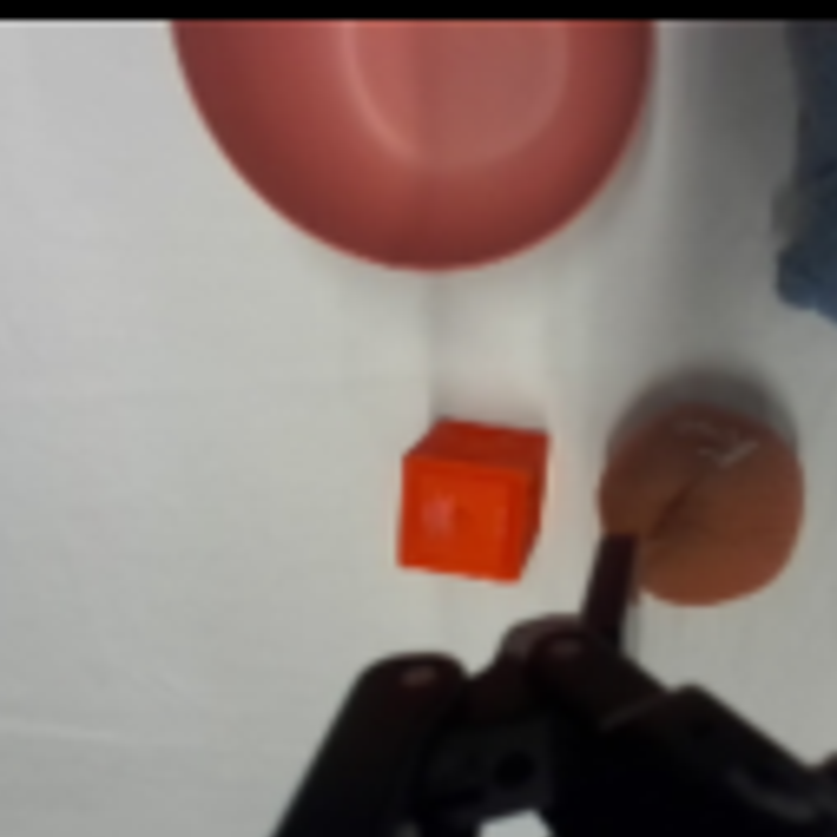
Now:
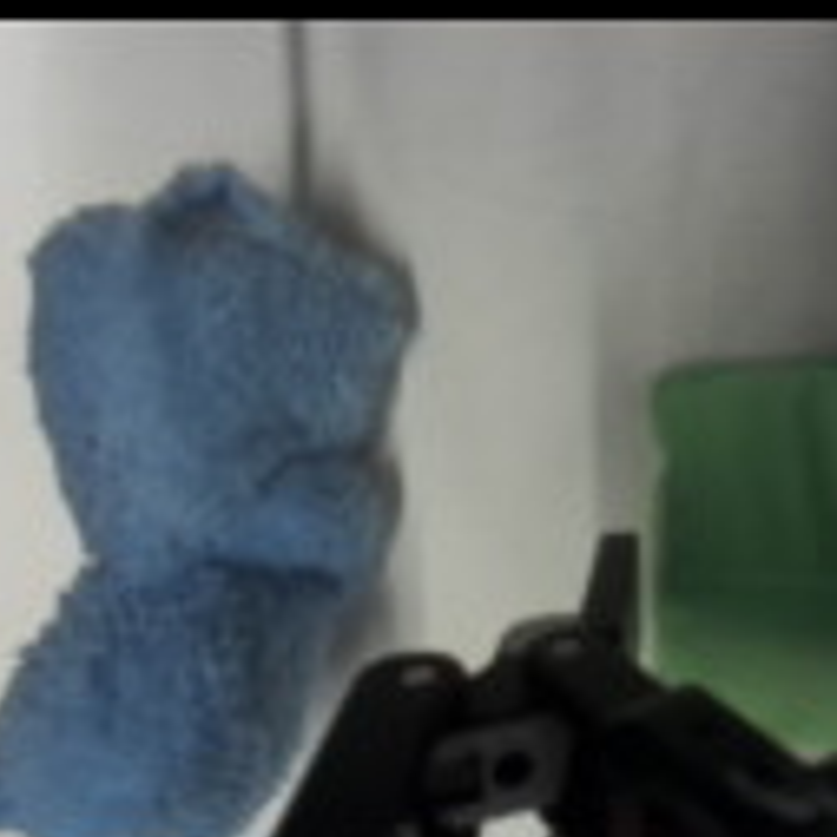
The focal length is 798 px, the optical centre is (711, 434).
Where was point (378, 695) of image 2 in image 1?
on the gripper
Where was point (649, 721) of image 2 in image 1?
on the gripper
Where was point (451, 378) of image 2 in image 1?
out of view
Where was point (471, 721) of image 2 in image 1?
on the gripper
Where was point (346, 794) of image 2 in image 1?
on the gripper
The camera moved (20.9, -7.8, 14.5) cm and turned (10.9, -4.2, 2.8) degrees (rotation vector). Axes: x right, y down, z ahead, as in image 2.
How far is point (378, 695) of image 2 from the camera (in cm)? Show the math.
Same point in image 1: it moves with the camera, so can't triangulate
Depth ≈ 9.9 cm
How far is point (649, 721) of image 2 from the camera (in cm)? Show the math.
Same point in image 1: it moves with the camera, so can't triangulate
Depth ≈ 8.9 cm
